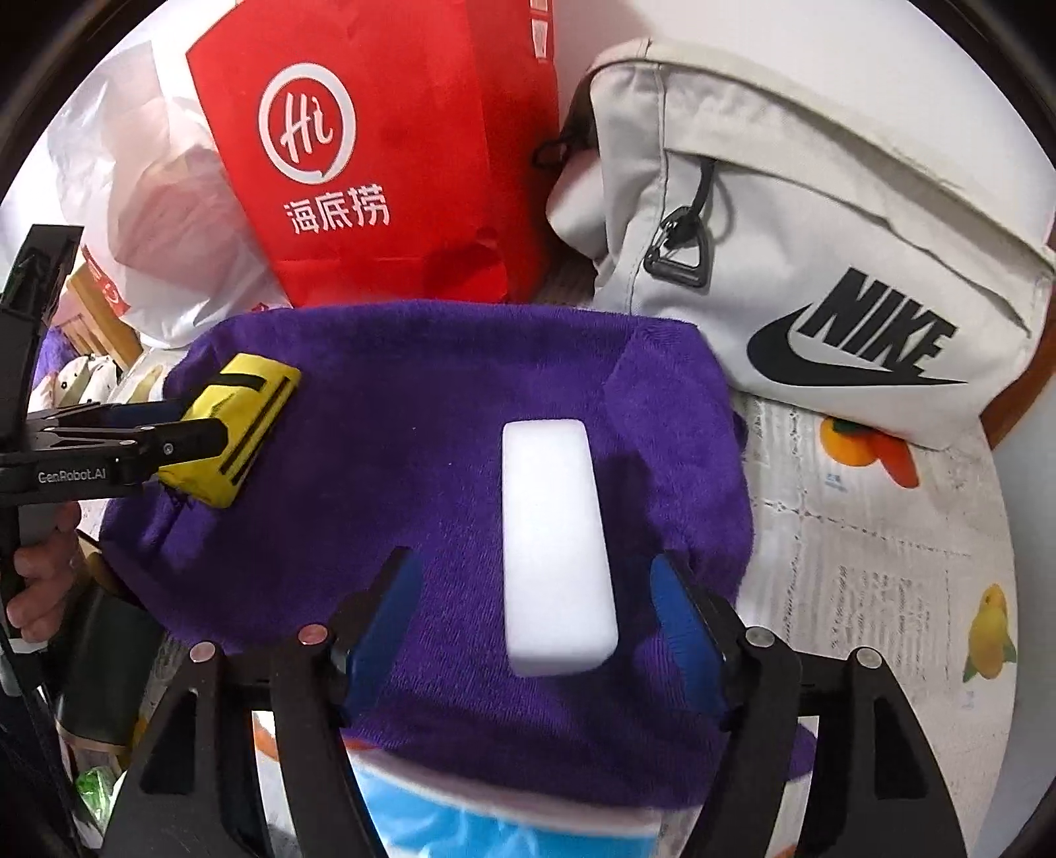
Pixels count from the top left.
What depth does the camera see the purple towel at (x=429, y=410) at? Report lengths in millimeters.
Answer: 214 mm
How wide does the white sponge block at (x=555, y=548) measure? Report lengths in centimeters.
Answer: 3.0 cm
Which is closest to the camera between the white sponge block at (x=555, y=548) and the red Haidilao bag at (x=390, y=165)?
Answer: the white sponge block
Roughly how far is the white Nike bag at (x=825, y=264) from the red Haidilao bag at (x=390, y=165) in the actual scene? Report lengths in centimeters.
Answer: 22.3 cm
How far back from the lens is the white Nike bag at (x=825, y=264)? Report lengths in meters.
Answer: 0.133 m
